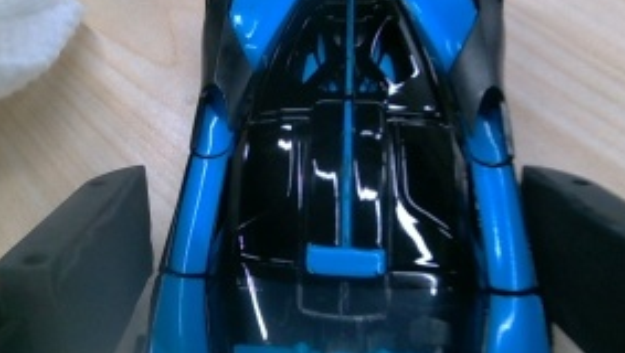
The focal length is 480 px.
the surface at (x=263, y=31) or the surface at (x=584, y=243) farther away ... the surface at (x=263, y=31)
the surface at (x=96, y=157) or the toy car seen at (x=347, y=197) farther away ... the surface at (x=96, y=157)
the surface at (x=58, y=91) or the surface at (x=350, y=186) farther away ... the surface at (x=58, y=91)
